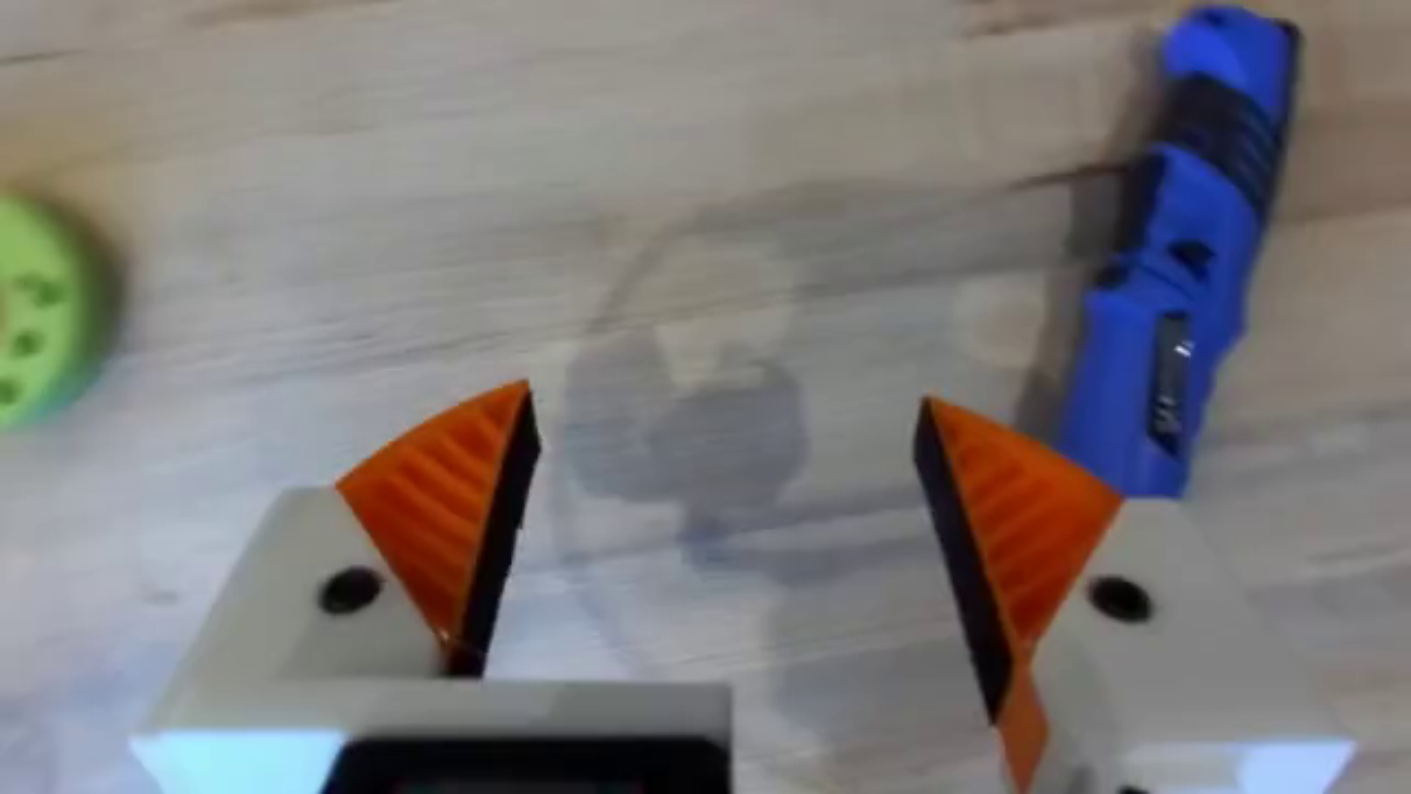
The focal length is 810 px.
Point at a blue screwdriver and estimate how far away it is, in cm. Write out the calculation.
Position in the image: (1173, 274)
Opposite edges: (1113, 231), (1250, 273)
Size in the image = √((1250 - 1113)² + (273 - 231)²) = 143 px
Real size ≈ 4.9 cm
Depth = focal length · real size / size in the image = 810 · 4.9 / 143 = 27.8 cm
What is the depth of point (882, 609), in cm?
32.6
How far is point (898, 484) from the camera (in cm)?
32.1
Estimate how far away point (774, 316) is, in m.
0.314
